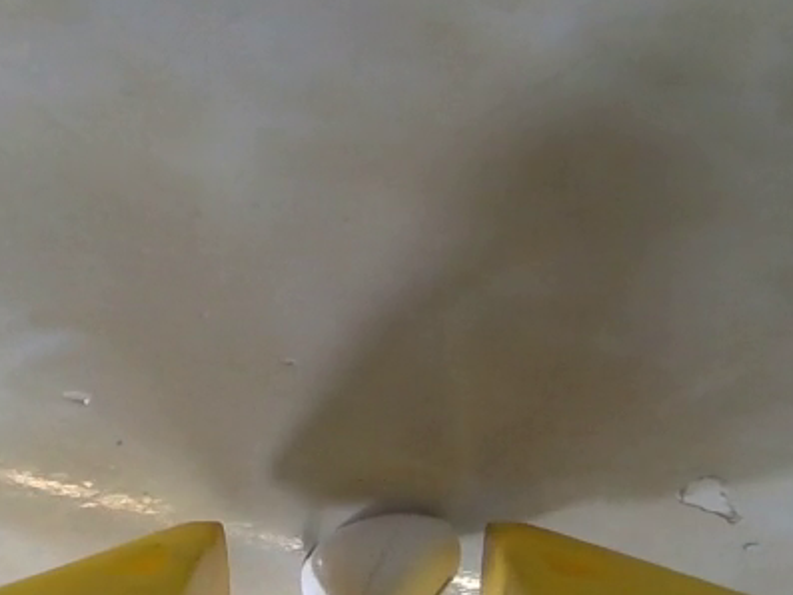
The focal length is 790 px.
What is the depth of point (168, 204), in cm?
6.5
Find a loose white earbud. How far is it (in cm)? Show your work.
Location: (382, 572)
Edges: (302, 594), (459, 558)
Apparent size = sqrt((459 - 302)^2 + (594 - 558)^2) = 161 px
Actual size: about 2.0 cm
Depth = focal length * actual size / apparent size = 790 * 2.0 / 161 = 9.8 cm
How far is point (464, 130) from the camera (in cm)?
6.0
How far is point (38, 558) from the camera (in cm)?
10.1
